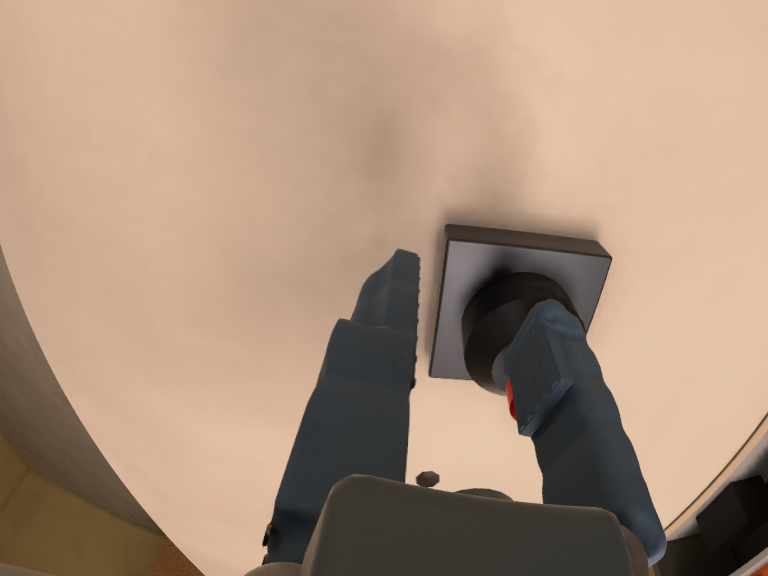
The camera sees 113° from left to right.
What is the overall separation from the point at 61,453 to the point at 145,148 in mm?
3465

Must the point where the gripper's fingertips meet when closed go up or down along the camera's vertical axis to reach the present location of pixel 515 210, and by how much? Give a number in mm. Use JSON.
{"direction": "up", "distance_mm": 44}

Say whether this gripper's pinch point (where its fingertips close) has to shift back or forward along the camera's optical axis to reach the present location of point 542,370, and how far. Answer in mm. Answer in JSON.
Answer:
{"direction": "back", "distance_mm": 33}

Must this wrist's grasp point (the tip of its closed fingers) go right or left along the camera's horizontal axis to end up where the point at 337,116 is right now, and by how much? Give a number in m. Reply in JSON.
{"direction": "left", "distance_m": 0.034}

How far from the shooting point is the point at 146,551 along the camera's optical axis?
2.42 metres

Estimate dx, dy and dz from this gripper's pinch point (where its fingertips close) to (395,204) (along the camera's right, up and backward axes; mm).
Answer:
(-4, 47, -59)

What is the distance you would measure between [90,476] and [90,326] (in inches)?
128.09

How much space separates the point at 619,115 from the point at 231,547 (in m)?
0.74

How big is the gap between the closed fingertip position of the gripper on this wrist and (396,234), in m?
0.07

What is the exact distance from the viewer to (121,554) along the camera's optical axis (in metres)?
2.32

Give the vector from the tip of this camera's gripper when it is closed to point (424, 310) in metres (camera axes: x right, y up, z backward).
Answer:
(0.015, -0.013, -0.091)

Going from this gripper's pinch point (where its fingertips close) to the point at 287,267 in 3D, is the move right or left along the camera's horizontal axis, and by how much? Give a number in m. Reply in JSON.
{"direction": "left", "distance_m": 0.070}

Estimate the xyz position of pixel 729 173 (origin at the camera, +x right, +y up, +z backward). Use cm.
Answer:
(21.9, 7.3, -16.9)

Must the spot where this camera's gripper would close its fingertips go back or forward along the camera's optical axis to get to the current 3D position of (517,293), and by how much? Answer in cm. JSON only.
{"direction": "forward", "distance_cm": 2.8}

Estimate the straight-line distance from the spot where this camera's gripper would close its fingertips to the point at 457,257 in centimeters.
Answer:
5.5

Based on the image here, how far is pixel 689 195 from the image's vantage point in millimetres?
182

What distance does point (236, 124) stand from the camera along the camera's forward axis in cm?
19.3

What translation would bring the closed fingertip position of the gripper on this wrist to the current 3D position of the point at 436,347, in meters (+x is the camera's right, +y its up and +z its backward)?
(0.021, -0.034, -0.074)

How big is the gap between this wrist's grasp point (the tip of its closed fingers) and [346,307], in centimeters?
10.2

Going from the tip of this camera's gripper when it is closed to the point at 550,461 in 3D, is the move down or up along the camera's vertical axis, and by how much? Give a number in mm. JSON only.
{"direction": "down", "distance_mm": 51}
